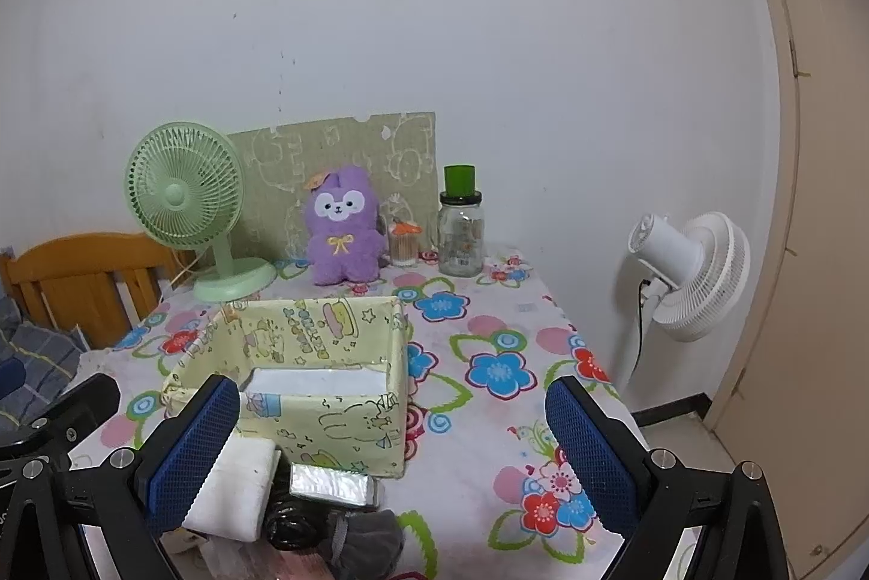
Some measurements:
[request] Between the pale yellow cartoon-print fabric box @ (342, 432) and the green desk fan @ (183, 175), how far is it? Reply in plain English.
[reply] The distance separating the green desk fan @ (183, 175) and the pale yellow cartoon-print fabric box @ (342, 432) is roughly 45.8 centimeters.
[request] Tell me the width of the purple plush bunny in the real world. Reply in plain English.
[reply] The physical width of the purple plush bunny comes out to 12.6 centimeters.
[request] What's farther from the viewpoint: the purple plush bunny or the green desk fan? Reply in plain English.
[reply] From the camera's viewpoint, the farther of the purple plush bunny and the green desk fan is the purple plush bunny.
